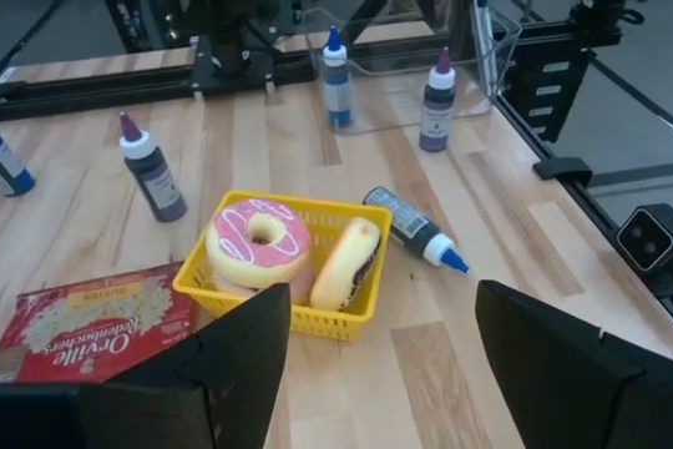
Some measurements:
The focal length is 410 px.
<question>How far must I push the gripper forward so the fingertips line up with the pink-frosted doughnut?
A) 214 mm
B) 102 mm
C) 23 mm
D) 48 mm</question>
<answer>A</answer>
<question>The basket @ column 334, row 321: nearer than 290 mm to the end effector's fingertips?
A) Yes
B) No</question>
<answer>A</answer>
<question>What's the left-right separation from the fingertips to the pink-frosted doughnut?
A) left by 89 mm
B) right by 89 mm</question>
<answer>A</answer>
